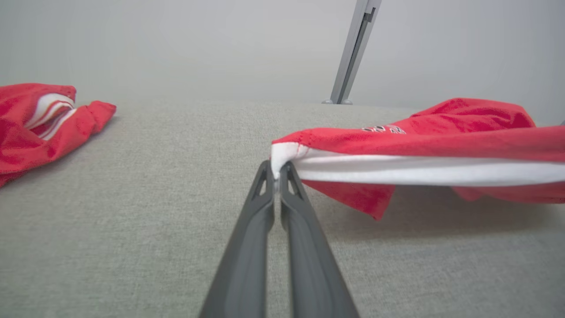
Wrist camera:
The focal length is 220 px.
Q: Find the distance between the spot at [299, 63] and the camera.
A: about 601 millimeters
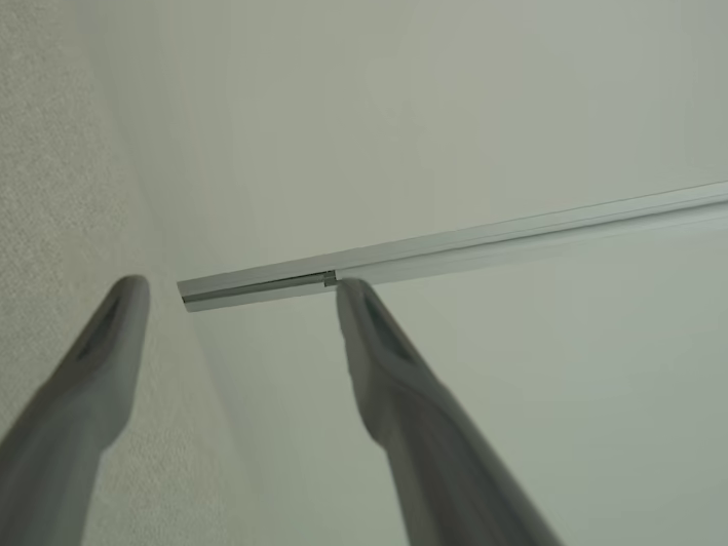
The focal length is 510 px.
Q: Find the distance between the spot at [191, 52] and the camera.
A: about 590 millimeters
